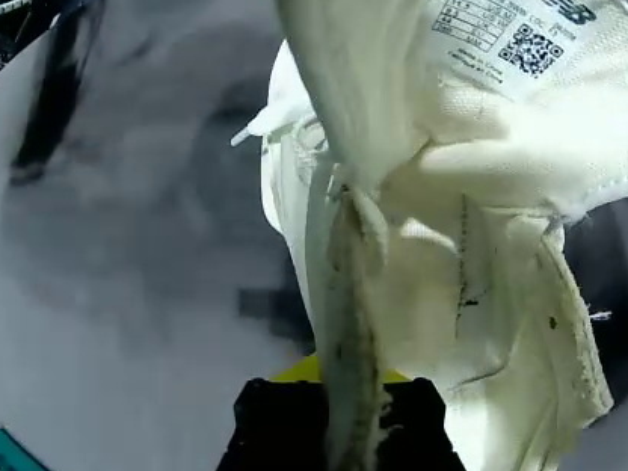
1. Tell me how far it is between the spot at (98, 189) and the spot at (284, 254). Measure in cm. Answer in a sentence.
The Euclidean distance from the spot at (98, 189) to the spot at (284, 254) measures 16.4 cm.
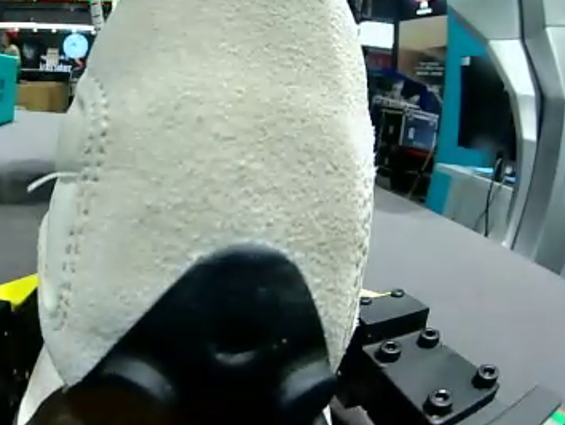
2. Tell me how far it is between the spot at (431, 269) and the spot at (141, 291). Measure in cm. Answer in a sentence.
The Euclidean distance from the spot at (431, 269) to the spot at (141, 291) measures 23.2 cm.
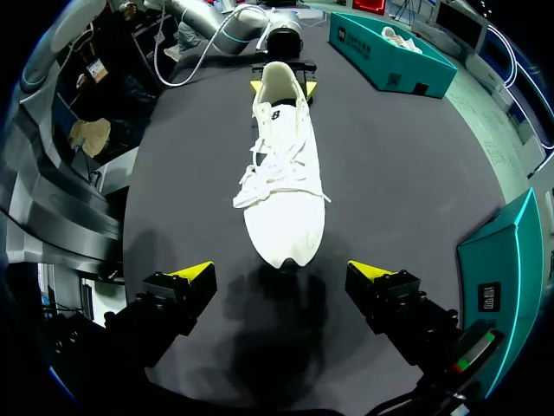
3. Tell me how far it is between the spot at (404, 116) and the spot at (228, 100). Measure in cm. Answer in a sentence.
The Euclidean distance from the spot at (404, 116) to the spot at (228, 100) measures 41.0 cm.
